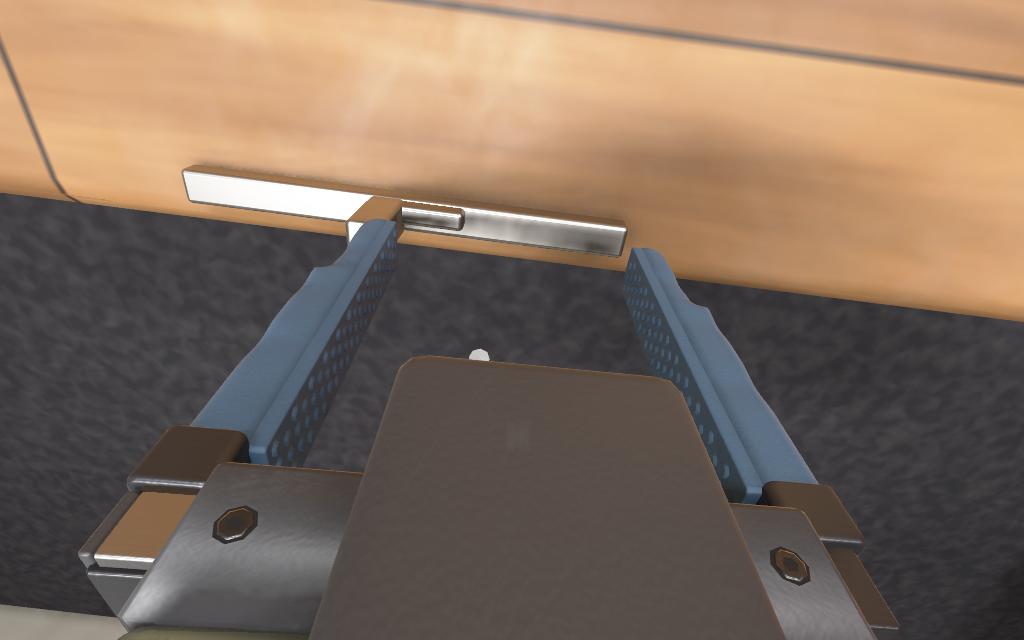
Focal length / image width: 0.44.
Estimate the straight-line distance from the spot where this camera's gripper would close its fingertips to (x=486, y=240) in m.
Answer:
0.03

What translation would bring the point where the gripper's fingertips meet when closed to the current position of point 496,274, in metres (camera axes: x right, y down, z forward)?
(-0.035, -0.077, 0.872)

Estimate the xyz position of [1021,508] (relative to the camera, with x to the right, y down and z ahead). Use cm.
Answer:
(145.1, 53.7, 134.2)

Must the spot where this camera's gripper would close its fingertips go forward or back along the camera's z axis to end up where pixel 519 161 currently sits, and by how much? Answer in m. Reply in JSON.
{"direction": "forward", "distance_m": 0.019}

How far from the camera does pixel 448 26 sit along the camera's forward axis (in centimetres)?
16.4

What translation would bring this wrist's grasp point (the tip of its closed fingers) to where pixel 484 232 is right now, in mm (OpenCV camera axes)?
(-12, -13, 25)

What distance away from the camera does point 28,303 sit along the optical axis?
1148mm

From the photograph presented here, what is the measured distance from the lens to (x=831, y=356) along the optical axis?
1.10 m

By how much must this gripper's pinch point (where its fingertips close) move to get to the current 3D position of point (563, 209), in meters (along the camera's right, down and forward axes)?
(0.021, -0.023, 0.029)

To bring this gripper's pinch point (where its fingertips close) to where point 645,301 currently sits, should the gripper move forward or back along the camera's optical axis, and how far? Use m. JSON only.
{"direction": "back", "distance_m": 0.025}

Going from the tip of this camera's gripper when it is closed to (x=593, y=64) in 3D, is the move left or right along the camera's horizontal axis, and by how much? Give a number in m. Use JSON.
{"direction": "right", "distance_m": 0.029}

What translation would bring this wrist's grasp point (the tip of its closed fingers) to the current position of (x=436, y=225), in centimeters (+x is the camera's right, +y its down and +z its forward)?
(-3.0, -1.4, 1.9)

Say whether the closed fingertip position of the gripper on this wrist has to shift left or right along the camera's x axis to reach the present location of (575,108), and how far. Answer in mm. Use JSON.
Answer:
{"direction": "right", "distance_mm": 23}

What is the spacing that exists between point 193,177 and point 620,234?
171 millimetres

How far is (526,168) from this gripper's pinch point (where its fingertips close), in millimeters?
43

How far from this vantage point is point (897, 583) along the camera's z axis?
1.56 meters

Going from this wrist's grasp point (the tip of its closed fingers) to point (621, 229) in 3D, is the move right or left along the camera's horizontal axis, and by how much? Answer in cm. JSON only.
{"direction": "right", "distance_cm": 4.3}

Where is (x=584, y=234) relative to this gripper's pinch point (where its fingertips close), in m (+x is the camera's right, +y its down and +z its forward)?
(0.029, -0.012, 0.024)
